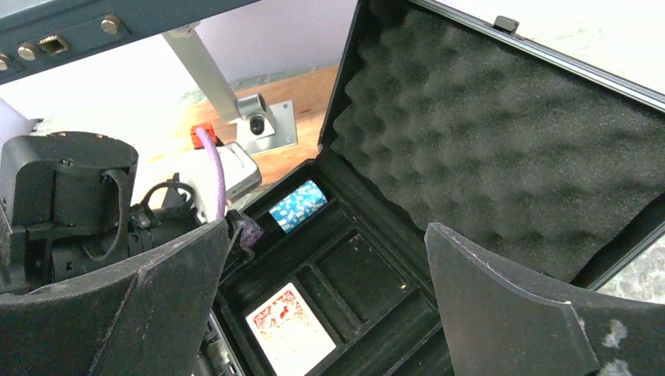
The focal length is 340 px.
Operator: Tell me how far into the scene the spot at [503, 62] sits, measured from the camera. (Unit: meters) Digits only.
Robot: 0.268
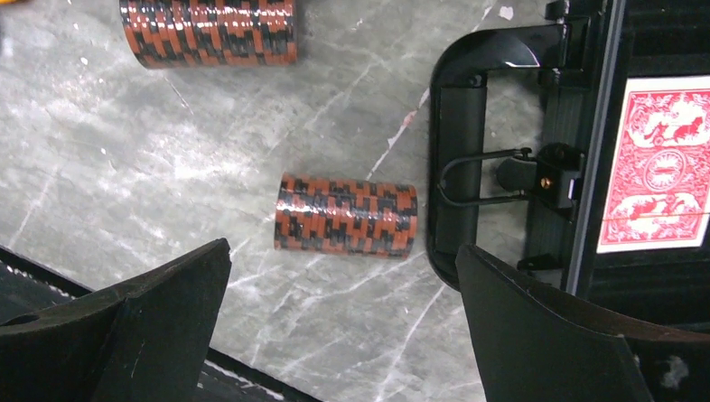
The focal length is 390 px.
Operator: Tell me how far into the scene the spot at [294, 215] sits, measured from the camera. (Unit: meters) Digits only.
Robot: 0.187
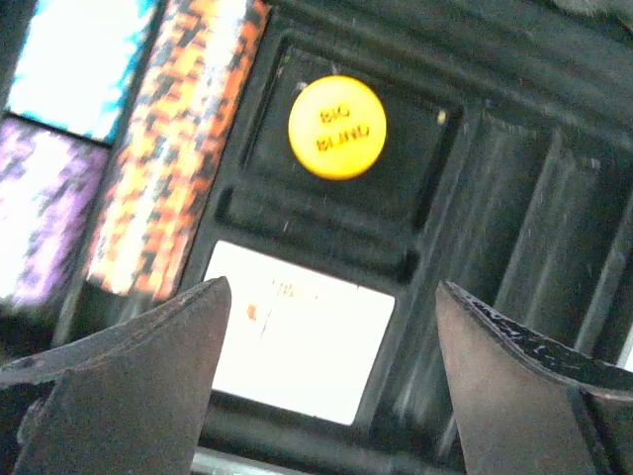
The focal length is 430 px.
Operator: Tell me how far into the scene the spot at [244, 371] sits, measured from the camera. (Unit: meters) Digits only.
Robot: 0.208
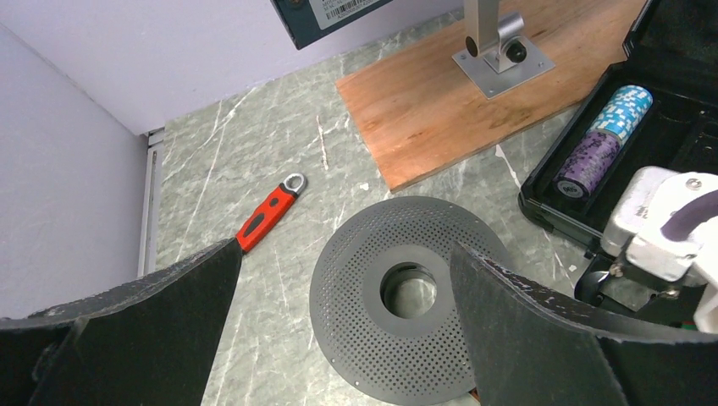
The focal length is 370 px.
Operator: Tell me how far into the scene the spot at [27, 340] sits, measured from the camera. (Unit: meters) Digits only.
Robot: 0.055
